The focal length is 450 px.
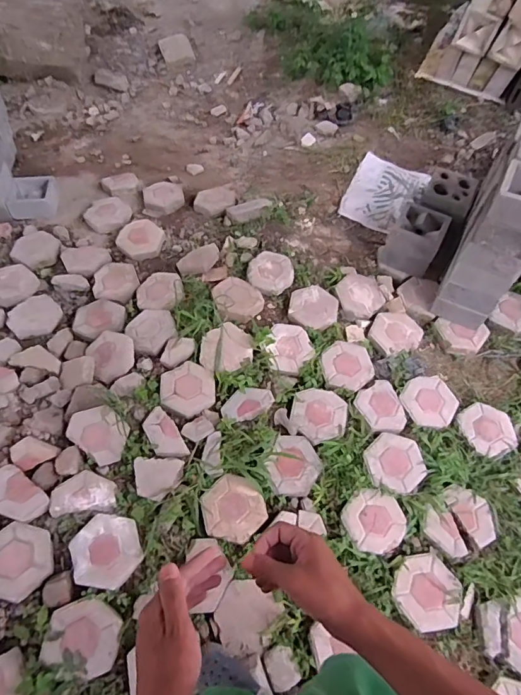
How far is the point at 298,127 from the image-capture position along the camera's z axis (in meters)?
2.441

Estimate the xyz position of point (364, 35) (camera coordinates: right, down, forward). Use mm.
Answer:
(543, -1623, 2331)

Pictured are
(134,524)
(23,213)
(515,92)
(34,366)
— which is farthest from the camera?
(515,92)

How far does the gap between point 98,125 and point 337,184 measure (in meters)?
1.381

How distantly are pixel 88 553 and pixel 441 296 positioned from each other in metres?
1.493

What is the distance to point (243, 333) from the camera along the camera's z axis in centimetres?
170.9

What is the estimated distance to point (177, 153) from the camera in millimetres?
2415

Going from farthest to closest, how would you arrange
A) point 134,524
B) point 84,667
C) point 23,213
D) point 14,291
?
point 23,213 > point 14,291 > point 134,524 > point 84,667

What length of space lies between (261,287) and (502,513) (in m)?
1.164

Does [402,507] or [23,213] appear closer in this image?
[402,507]

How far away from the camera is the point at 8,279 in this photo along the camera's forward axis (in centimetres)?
187.5

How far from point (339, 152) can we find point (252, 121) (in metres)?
0.560

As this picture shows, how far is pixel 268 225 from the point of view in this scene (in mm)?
2017

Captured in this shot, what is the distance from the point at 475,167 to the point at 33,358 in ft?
7.196

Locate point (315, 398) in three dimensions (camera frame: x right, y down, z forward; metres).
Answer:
(0.198, 0.182, 1.607)

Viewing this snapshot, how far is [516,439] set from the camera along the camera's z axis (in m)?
1.562

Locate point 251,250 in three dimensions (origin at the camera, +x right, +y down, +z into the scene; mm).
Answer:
(-40, -423, 1958)

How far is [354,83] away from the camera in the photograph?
241.6 centimetres

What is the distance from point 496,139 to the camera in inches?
92.25

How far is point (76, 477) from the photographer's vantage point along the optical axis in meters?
1.439

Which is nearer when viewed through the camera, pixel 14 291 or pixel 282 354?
pixel 282 354

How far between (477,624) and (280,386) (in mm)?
921

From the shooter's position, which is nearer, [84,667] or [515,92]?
[84,667]
